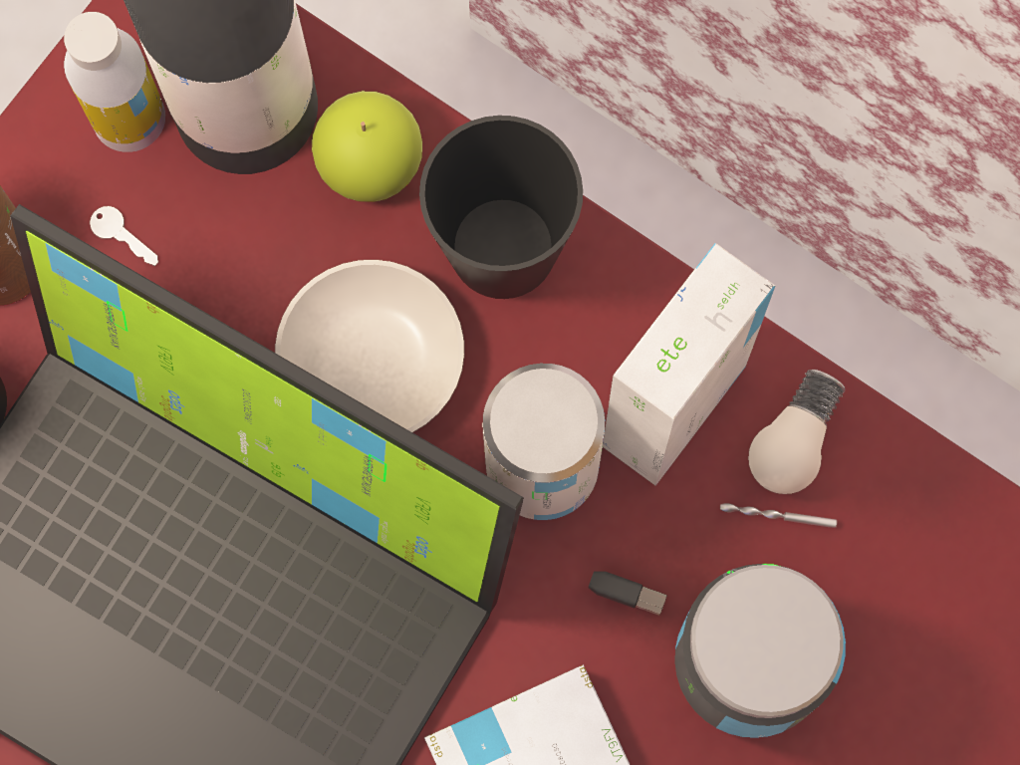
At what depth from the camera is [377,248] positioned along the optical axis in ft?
4.68

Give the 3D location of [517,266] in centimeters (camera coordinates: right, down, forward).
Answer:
(0.4, -6.4, 131.3)

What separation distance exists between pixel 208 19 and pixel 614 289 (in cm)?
32.9

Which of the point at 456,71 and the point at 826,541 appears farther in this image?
the point at 456,71

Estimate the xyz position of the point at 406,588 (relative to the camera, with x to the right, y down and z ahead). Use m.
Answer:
(-0.059, 0.119, 1.366)

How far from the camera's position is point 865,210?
2.11m

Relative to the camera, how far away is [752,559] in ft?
4.53

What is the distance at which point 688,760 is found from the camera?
4.443 feet

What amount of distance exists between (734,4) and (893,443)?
23.85 inches

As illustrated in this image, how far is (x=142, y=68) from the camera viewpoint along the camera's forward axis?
136.3 cm

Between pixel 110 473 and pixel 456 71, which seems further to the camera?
pixel 456 71

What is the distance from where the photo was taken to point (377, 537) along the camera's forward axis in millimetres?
1355

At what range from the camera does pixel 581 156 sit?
91.52 inches

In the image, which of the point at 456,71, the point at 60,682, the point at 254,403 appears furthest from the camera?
the point at 456,71

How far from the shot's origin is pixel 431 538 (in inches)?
51.27

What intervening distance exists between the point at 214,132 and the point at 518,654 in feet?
1.15

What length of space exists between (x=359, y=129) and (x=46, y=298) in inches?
8.20
